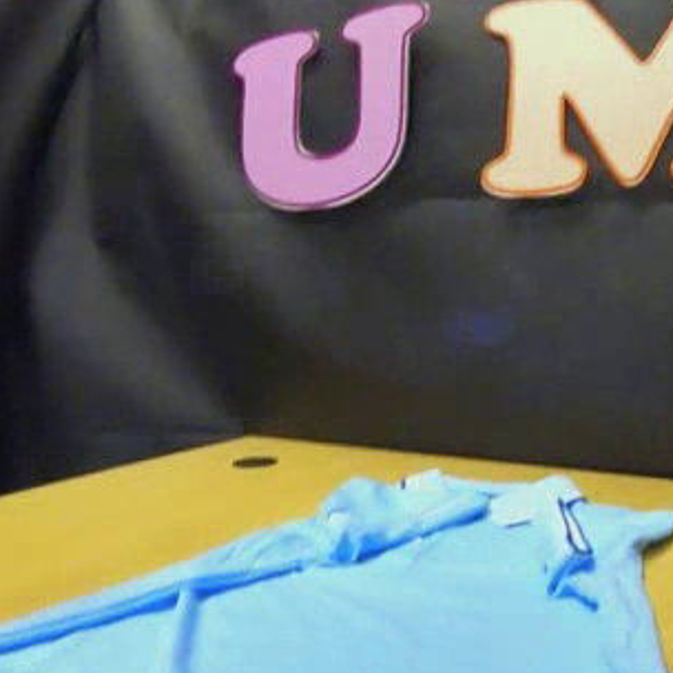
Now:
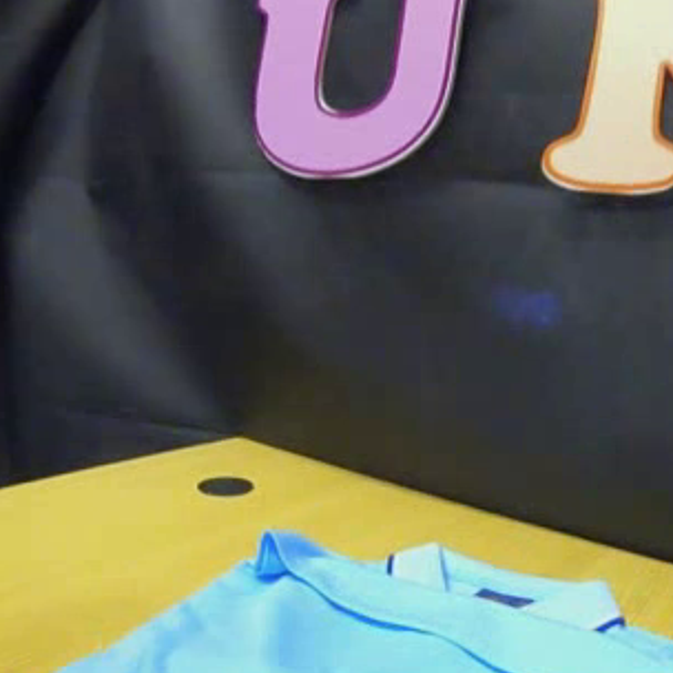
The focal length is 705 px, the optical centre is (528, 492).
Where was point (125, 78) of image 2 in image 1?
[119, 136]
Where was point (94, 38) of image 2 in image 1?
[82, 99]
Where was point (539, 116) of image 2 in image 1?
[474, 145]
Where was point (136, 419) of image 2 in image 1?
[160, 430]
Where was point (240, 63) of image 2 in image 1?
[223, 120]
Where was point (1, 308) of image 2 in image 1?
[26, 344]
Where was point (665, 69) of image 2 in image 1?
[564, 99]
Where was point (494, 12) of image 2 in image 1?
[431, 66]
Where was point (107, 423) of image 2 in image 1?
[133, 438]
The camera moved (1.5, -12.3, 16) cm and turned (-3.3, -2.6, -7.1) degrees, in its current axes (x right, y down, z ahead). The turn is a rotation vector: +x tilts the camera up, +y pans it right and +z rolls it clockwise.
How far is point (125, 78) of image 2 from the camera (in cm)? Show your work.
In image 1: (119, 136)
Lens distortion: too large to triangulate
Depth ≈ 62.6 cm
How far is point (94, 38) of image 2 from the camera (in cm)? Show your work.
In image 1: (82, 99)
Lens distortion: too large to triangulate
Depth ≈ 61.1 cm
